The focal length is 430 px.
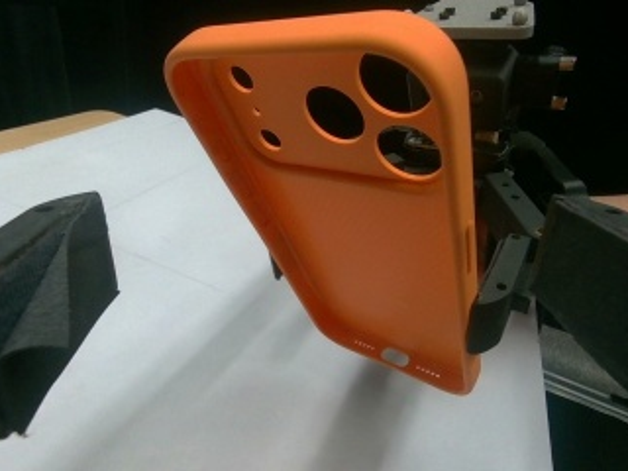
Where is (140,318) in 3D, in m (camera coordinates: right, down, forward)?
(-0.105, 0.050, 0.253)

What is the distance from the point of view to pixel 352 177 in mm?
114

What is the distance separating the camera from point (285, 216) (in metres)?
0.148

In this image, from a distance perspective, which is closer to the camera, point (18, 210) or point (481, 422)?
point (481, 422)

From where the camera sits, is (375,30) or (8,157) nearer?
(375,30)

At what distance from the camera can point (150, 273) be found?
0.954ft

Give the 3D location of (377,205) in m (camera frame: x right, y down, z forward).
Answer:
(0.017, -0.008, 0.117)

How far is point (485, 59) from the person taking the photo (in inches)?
6.75

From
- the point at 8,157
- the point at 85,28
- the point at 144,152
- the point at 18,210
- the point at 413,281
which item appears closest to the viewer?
the point at 413,281

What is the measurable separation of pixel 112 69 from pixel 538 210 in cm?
147.7

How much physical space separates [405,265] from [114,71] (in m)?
1.481

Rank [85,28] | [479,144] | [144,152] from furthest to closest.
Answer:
[85,28] > [144,152] > [479,144]

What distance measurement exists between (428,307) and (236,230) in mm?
243

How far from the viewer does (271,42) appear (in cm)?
9.0

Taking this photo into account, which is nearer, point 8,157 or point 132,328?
point 132,328

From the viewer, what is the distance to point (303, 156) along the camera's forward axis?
0.119 m

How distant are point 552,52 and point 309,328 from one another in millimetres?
194

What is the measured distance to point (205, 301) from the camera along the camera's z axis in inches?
10.87

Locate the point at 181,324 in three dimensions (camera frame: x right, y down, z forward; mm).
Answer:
(-80, 54, 255)

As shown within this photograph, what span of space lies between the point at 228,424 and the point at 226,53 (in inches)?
6.78

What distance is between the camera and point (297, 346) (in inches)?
10.11

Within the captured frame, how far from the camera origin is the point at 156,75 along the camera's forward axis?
1379 millimetres

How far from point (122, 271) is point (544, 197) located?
0.834 ft
